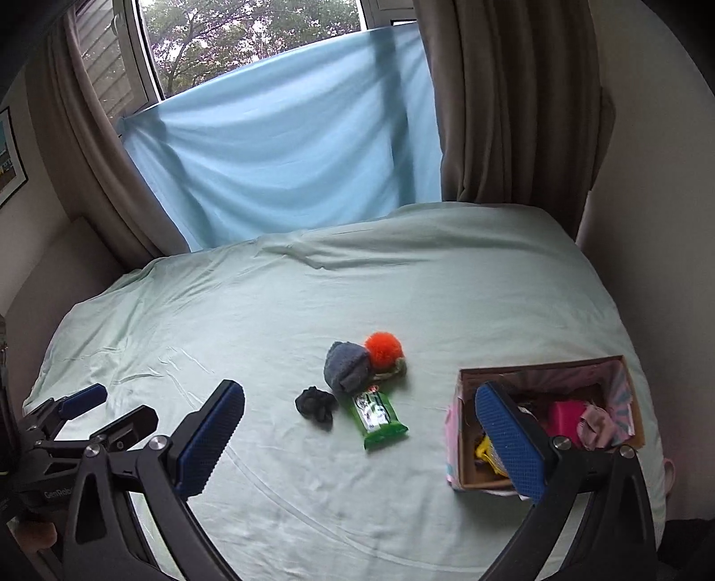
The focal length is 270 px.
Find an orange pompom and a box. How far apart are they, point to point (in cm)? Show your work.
Orange pompom: at (383, 346), depth ≈ 47.5 cm
Box: at (574, 384), depth ≈ 35.0 cm
Gap in the image plane ≈ 33.8 cm
Depth gap = 47.5 − 35.0 = 12.5 cm
Distance = √(gap in the image plane² + depth gap²) = √(33.8² + 12.5²) = 36.0 cm
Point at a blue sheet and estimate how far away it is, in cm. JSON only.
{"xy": [321, 134], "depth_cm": 82.3}
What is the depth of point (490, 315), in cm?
52.4
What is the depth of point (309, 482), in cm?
38.6
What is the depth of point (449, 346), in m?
0.505
